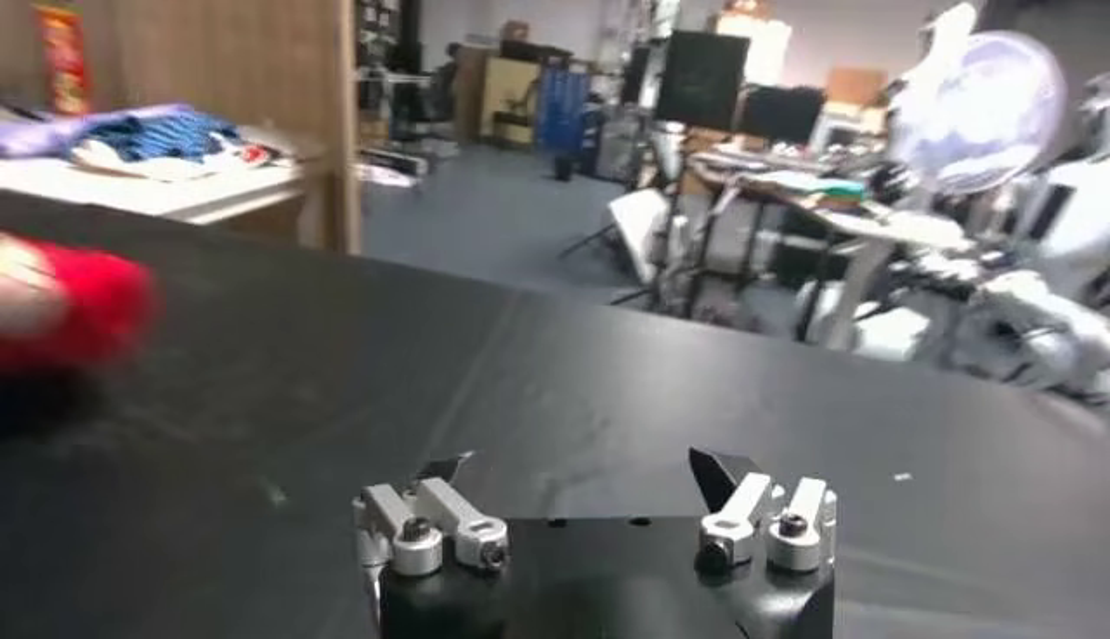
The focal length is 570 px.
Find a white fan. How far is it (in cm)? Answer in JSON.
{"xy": [980, 103], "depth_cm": 130.8}
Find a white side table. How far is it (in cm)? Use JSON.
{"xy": [174, 190], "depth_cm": 85.8}
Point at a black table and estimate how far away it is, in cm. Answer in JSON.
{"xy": [573, 400], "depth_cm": 47.0}
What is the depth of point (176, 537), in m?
0.292
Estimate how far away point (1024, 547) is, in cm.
38.3
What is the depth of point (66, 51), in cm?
118.9
